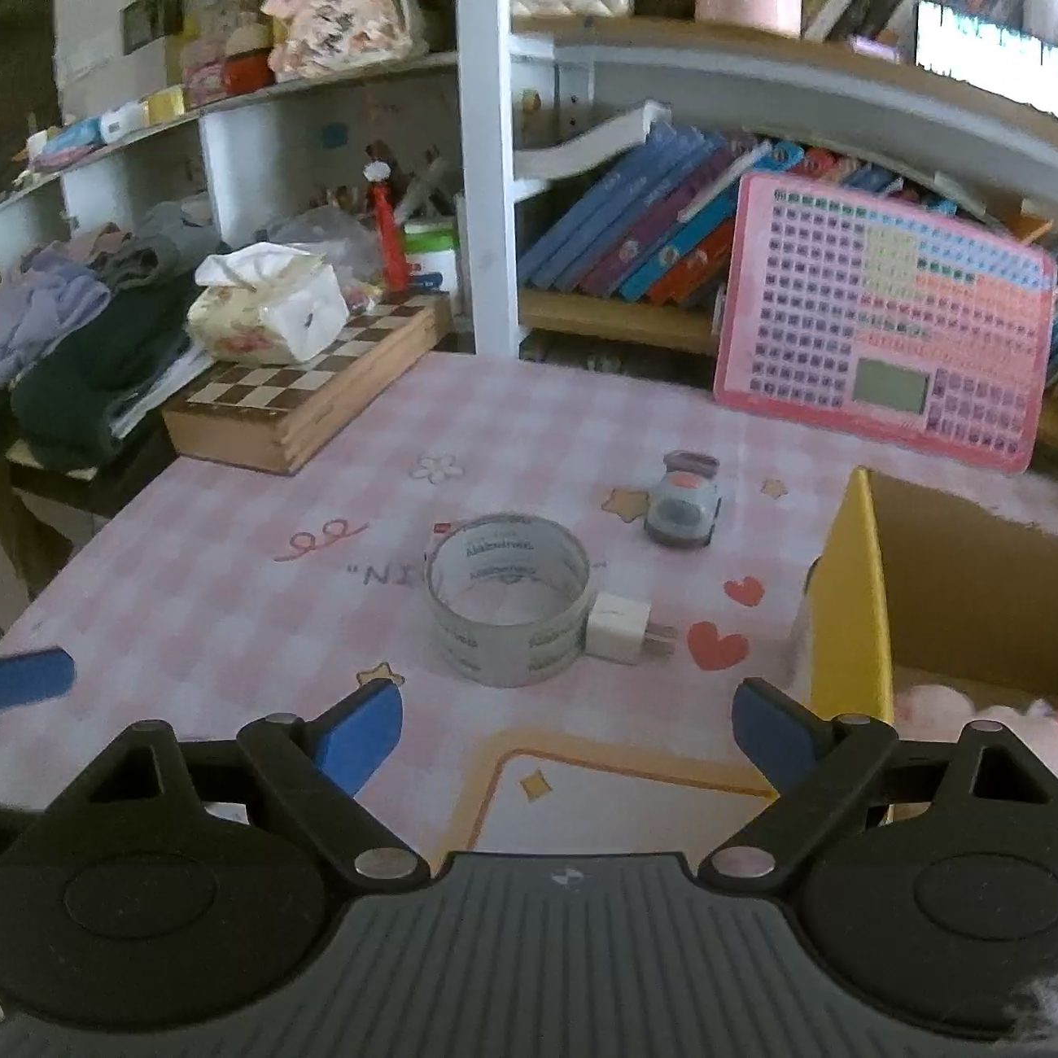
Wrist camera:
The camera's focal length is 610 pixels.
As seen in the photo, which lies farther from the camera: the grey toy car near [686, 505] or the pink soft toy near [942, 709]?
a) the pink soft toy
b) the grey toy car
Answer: b
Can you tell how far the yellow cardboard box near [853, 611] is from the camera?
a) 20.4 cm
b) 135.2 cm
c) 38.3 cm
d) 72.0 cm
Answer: a
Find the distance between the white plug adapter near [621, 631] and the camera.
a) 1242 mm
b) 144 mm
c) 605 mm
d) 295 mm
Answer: d
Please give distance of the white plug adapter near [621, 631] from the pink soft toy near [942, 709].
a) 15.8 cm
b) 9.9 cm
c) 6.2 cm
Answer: a
